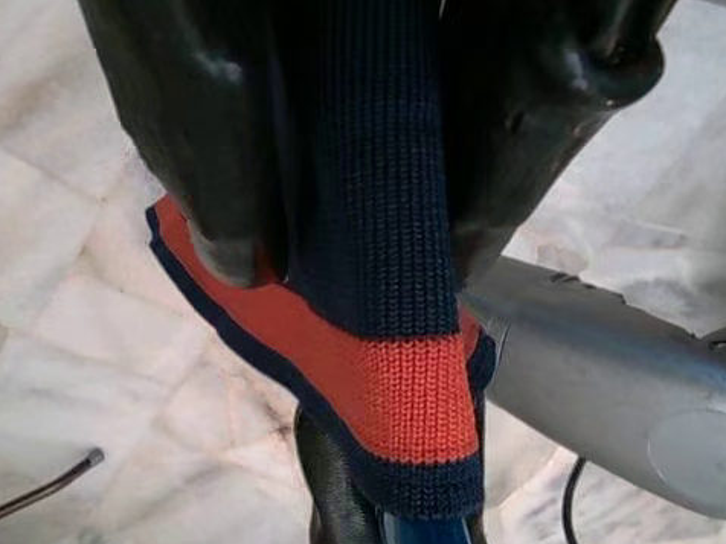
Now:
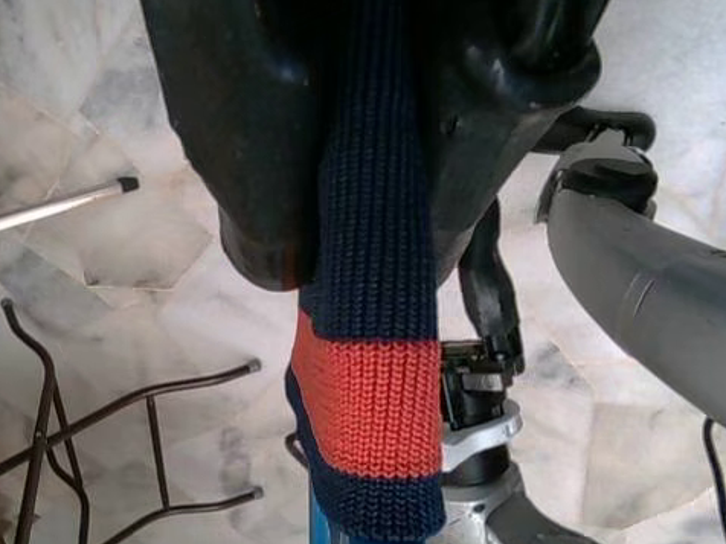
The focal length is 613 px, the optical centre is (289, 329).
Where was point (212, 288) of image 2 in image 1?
[24, 385]
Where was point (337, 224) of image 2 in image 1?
on the gripper
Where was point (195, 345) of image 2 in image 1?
[20, 451]
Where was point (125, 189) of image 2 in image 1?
out of view
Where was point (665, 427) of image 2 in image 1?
hidden
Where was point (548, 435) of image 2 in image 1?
hidden
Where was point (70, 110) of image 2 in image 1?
out of view
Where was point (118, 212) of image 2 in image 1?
out of view
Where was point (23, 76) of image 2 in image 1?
out of view
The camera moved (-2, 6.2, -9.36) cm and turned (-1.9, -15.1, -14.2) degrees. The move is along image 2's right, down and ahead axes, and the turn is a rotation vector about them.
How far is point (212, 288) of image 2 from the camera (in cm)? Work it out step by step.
In image 1: (24, 385)
Lens distortion: small
Corrected for the turn = (24, 385) rotated by (1.9, 15.1, 14.2) degrees = (196, 319)
Disparity in y = 319 - 288 = 31 px
Pixels from centre = 319 - 329 = -10 px
Depth = (focal length * move down - pixels from centre * move ahead) / disparity = (613 * 6.2 - (-10) * (-9.36)) / 31 = (3800.6 - 93.6) / 31 = 3707 / 31 = 119.6 cm
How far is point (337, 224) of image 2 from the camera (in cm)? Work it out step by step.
In image 1: it moves with the camera, so can't triangulate
Estimated depth ~ 6.2 cm
